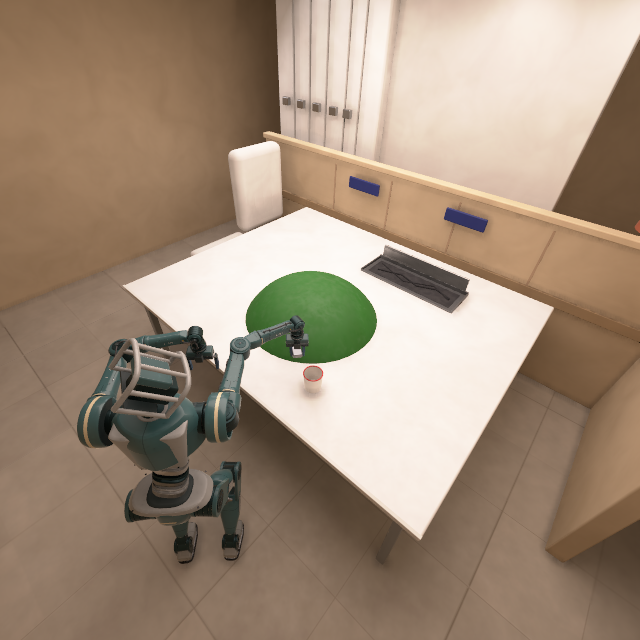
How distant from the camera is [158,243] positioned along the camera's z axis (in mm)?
4234

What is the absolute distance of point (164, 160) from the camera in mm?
3837

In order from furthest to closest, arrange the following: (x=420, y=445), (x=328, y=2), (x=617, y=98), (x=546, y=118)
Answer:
(x=617, y=98)
(x=328, y=2)
(x=546, y=118)
(x=420, y=445)

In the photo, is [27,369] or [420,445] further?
[27,369]

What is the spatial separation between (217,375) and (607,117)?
4052mm

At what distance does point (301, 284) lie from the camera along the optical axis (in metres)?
2.11

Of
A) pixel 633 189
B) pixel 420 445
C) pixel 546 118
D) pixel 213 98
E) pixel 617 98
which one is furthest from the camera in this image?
pixel 213 98

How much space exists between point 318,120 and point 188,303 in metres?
2.22

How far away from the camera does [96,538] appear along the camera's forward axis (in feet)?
6.33

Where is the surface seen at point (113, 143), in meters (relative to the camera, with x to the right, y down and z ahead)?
(-2.031, -1.736, 3.396)

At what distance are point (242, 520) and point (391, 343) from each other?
1.36 m

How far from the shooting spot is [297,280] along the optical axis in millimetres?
2152

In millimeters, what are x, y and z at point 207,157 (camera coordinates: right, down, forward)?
(-1370, -1979, 4204)

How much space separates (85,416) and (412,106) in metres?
3.01

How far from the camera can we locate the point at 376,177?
9.639 feet

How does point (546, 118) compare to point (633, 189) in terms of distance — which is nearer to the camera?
point (546, 118)

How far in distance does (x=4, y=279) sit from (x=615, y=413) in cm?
499.1

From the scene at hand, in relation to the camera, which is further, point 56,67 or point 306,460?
point 56,67

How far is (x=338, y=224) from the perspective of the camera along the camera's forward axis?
3247 mm

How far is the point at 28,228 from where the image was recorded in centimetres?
319.5

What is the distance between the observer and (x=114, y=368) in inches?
43.92

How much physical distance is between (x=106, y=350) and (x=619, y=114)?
16.018 ft

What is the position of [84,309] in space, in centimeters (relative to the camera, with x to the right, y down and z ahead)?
(-230.4, -10.3, 337.7)
